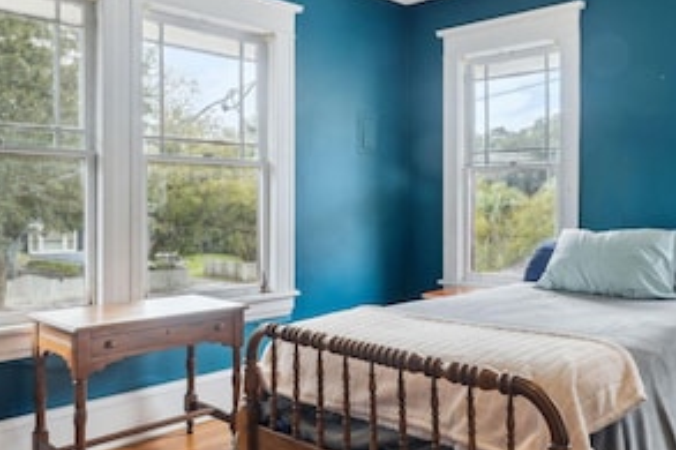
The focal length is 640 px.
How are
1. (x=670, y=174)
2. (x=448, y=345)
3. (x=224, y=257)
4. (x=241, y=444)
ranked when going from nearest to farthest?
(x=448, y=345)
(x=241, y=444)
(x=670, y=174)
(x=224, y=257)

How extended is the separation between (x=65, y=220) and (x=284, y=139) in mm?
1301

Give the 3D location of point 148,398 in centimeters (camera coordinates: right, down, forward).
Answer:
(-94, 90, 360)

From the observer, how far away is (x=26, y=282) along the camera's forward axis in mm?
3344

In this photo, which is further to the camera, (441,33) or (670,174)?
(441,33)

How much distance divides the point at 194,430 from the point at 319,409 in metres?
1.80

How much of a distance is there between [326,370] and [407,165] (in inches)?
116

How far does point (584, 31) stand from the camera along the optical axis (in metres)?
3.73

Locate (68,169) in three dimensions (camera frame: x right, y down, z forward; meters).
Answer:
(-1.26, -0.27, 3.45)

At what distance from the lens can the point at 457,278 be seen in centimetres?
449

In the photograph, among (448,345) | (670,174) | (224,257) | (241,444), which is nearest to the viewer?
(448,345)

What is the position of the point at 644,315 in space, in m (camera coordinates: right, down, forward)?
(1.21, 0.36, 2.35)

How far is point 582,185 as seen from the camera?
12.3 feet

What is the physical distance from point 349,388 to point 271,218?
7.39 ft

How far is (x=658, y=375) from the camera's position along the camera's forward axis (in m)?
1.81

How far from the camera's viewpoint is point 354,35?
4540 millimetres

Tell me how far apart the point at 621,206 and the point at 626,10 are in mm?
1156

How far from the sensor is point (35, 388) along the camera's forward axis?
311 centimetres

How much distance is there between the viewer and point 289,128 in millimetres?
4149

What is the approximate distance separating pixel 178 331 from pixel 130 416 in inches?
30.1

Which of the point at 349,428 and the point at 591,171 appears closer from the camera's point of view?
the point at 349,428

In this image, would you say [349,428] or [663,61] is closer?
[349,428]

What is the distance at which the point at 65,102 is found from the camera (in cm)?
344
